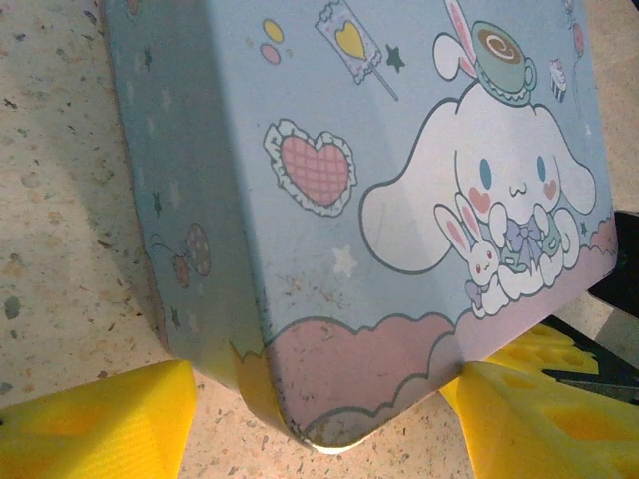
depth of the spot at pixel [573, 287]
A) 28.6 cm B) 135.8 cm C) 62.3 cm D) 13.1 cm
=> D) 13.1 cm
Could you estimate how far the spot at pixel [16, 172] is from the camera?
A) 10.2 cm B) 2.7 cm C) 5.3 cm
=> A) 10.2 cm
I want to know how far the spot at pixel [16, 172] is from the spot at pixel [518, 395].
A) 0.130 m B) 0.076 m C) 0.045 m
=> A) 0.130 m
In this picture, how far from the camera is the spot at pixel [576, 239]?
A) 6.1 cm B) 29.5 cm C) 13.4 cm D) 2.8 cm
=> C) 13.4 cm
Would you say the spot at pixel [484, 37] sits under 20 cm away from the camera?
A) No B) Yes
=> B) Yes
